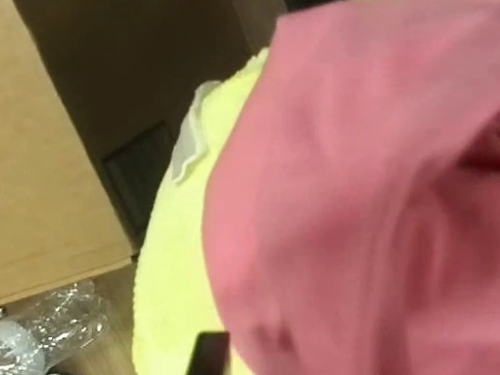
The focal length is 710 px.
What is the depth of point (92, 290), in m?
0.644
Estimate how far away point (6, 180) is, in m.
0.317
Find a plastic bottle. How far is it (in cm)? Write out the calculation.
Location: (35, 336)
Opposite edges: (16, 314), (52, 365)
Size in the image = √((52 − 16)² + (365 − 314)²) = 62 px
Physical size ≈ 5.8 cm
Depth = focal length × physical size / size in the image = 710 × 5.8 / 62 = 66.4 cm
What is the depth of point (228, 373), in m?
0.144
